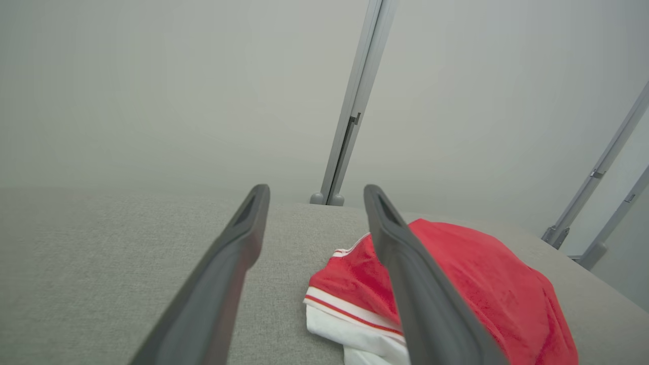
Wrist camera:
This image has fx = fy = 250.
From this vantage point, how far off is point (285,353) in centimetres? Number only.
20.6
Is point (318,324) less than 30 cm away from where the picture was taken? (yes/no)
Yes
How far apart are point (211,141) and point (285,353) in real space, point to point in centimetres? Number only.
55.9
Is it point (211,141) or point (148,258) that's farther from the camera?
point (211,141)
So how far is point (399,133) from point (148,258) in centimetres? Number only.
66.2
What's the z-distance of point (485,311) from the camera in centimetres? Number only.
22.6
